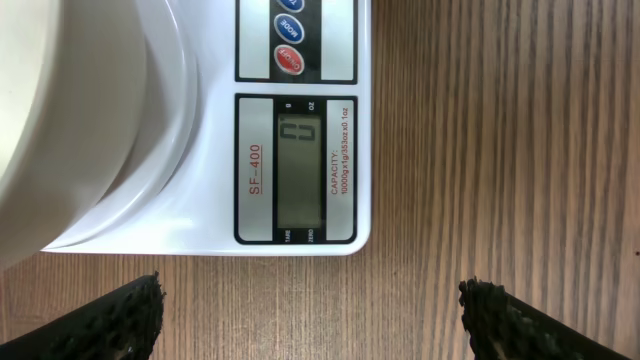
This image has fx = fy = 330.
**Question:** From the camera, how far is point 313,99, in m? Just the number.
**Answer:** 0.148

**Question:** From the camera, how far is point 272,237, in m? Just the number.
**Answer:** 0.147

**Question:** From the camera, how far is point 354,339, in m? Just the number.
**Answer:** 0.166

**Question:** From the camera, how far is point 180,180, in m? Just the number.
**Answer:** 0.146

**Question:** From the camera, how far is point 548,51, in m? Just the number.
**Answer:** 0.160

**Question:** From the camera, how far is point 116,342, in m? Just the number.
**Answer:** 0.078

